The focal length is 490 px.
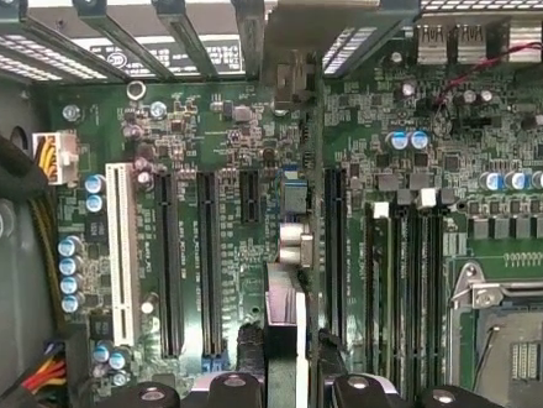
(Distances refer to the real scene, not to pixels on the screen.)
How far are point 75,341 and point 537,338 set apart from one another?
22.5 cm

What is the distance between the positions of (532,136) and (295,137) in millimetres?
116

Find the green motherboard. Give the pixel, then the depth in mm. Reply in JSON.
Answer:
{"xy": [451, 140], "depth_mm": 236}

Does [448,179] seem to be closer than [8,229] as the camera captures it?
No

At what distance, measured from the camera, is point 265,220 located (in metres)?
0.237

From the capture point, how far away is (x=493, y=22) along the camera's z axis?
207 millimetres

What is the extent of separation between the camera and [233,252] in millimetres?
239

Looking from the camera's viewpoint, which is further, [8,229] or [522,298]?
[522,298]

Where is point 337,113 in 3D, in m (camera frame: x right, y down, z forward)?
(0.032, -0.044, 0.234)

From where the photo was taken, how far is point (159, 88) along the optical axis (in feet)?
0.756

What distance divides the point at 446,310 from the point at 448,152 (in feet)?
0.257

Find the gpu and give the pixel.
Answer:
[286, 286]

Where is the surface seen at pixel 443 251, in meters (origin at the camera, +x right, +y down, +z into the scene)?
(0.084, 0.023, 0.237)

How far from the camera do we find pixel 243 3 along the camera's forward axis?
124 mm

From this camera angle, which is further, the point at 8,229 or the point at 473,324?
the point at 473,324

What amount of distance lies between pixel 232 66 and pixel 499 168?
0.454ft

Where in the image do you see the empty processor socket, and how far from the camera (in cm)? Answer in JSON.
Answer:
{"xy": [522, 350], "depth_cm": 24.6}

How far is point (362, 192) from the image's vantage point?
0.778 ft

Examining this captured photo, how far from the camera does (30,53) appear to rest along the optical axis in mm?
161

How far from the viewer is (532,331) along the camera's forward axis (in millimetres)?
244
